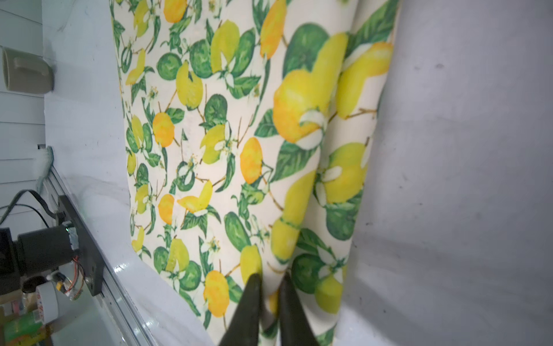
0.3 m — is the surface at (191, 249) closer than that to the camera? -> yes
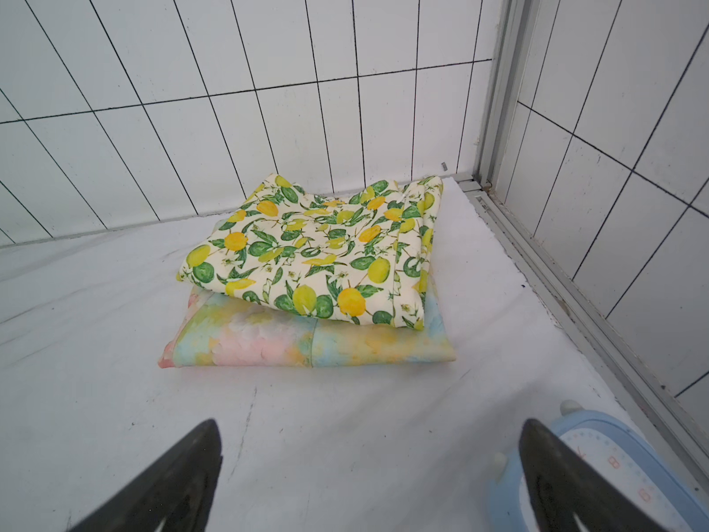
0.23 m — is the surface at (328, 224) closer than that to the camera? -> no
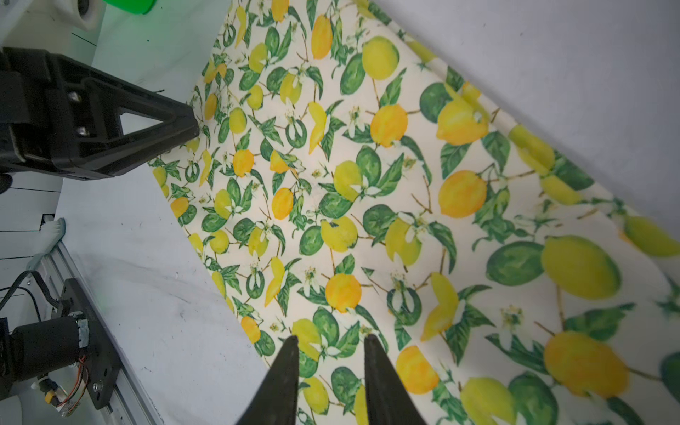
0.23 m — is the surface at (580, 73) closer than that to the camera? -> yes
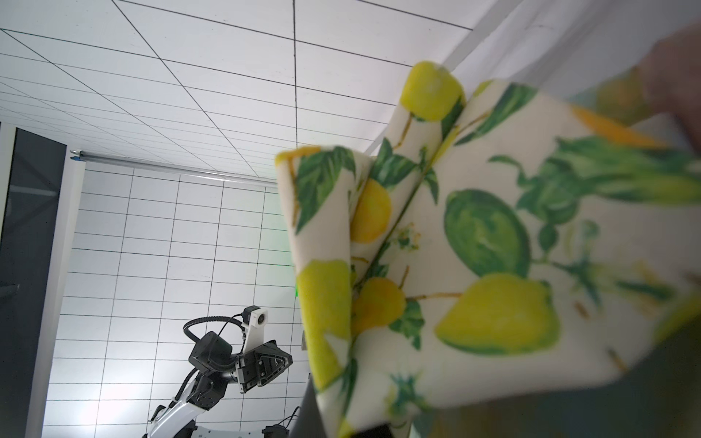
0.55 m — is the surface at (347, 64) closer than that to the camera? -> yes
